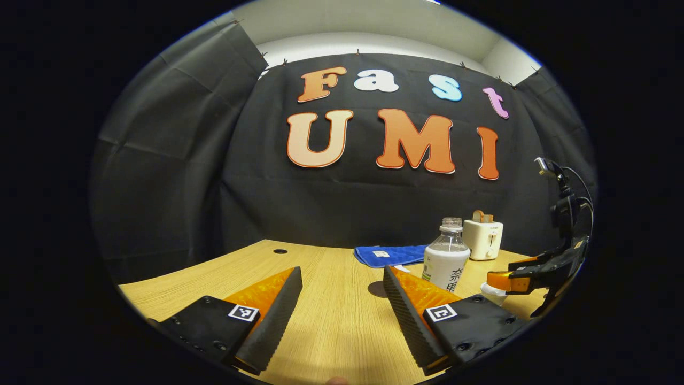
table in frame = yes
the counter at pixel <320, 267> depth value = 48.6 cm
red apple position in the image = no red apple visible
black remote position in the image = not visible
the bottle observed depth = 15.7 cm
